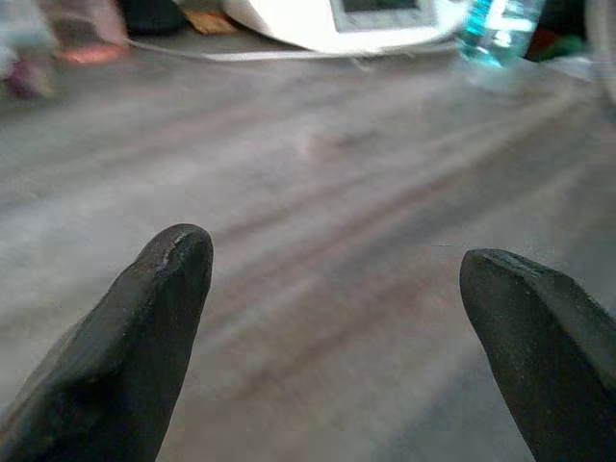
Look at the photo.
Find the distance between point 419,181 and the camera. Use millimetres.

223 mm

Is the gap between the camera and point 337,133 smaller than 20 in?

Yep

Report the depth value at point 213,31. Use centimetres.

41.9 cm

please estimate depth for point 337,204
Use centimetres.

20.5 cm

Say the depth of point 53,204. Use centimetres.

20.0 cm

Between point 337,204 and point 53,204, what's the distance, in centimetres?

14.6 cm

